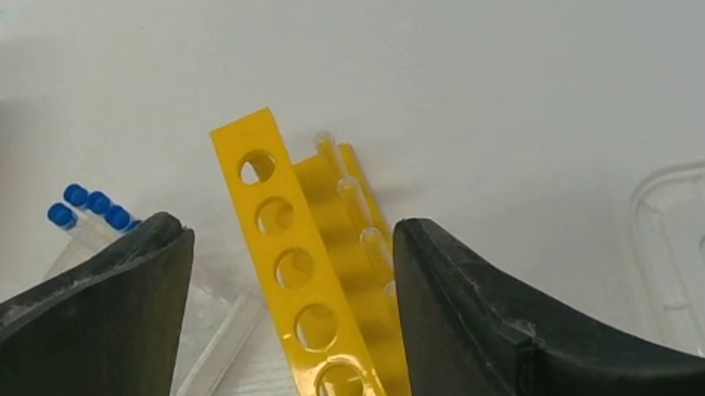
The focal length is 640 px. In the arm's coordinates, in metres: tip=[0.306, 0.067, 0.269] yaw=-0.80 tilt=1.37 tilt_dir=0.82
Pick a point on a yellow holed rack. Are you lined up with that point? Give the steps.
Yellow holed rack: at (311, 219)
Spot straight below the gripper: (386, 365)
Gap right in the picture ≈ -0.034 m
Gap up in the picture ≈ 0.073 m
Picture right, in the arm's axes = (cos(yaw), sin(yaw)) = (cos(-0.80), sin(-0.80)) = (0.697, -0.717)
Picture up, in the arm's axes = (-sin(yaw), cos(yaw)) = (0.717, 0.697)
Move = gap right × picture right + gap up × picture up = -0.034 × (0.697, -0.717) + 0.073 × (0.717, 0.697) = (0.029, 0.075) m
Goal = tip + move = (0.306, 0.067) + (0.029, 0.075) = (0.335, 0.142) m
Length of the move = √(0.029² + 0.075²) = 0.080 m
Lined up (within 0.02 m)? 0.080 ≥ 0.02, so no
